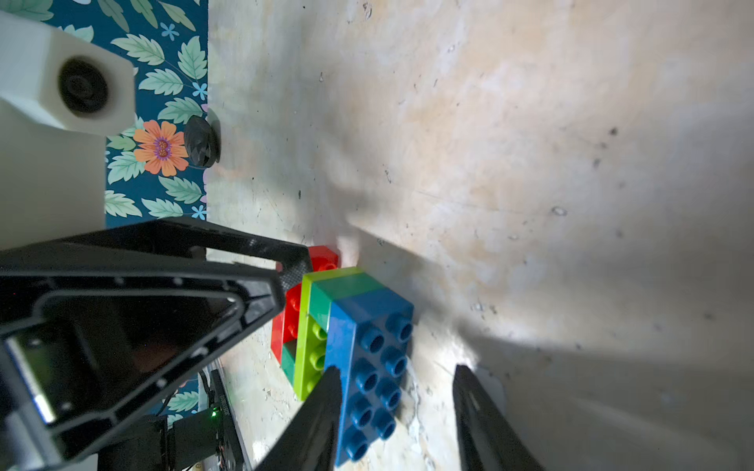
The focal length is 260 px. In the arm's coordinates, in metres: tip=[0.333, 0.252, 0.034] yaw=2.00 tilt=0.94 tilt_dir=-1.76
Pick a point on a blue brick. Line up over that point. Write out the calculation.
Blue brick: at (367, 366)
Spot straight below the gripper: (433, 359)
Gap right in the image ≈ -0.014 m
Gap up in the image ≈ 0.000 m
Image right, in the arm's axes = (cos(yaw), sin(yaw)) = (cos(2.00), sin(2.00)) = (-0.416, 0.909)
Image up, in the arm's axes = (-sin(yaw), cos(yaw)) = (-0.909, -0.416)
Move = gap right × image right + gap up × image up = -0.014 × (-0.416, 0.909) + 0.000 × (-0.909, -0.416) = (0.006, -0.013) m
New position = tip + move = (0.333, 0.252) + (0.006, -0.013) = (0.339, 0.239) m
Length of the move = √(0.006² + (-0.013)²) = 0.014 m
Lined up before the move (within 0.02 m)? 0.014 < 0.02, so yes
